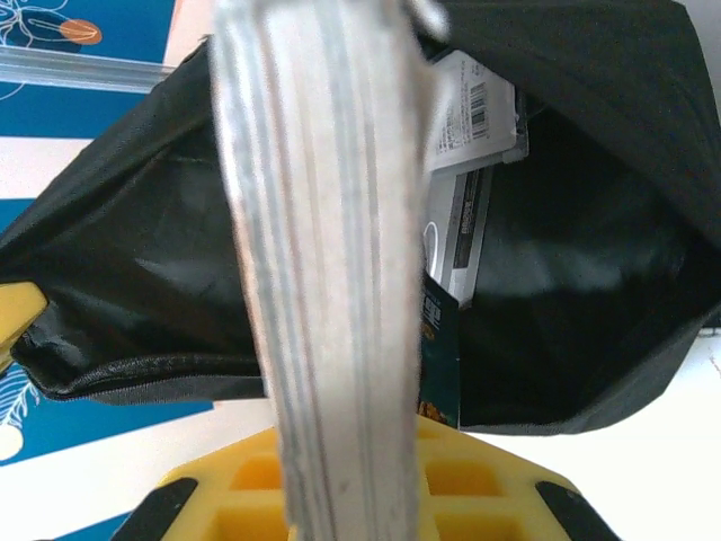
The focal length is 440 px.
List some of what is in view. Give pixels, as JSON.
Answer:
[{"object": "barcode", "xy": [473, 125]}]

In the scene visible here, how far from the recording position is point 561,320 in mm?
317

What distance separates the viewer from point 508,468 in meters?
0.067

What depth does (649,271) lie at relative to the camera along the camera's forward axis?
26.4 centimetres

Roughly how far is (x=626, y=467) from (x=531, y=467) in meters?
0.292

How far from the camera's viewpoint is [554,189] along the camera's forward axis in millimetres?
308

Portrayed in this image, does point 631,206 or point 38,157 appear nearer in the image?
point 631,206

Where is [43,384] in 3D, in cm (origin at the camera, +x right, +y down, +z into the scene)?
(-15.8, 5.7, 21.9)

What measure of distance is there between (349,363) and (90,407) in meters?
0.811

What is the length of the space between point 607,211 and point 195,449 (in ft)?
2.482

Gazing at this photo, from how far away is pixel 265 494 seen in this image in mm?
61

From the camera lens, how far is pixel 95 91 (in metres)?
0.819

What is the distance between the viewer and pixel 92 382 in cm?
22.1

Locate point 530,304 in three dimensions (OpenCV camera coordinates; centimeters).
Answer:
(13.0, 2.6, 33.5)

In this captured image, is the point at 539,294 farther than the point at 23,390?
No

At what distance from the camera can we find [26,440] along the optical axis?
2.127 ft

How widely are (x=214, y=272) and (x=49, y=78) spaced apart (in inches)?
30.05

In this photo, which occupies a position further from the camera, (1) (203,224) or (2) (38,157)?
(2) (38,157)
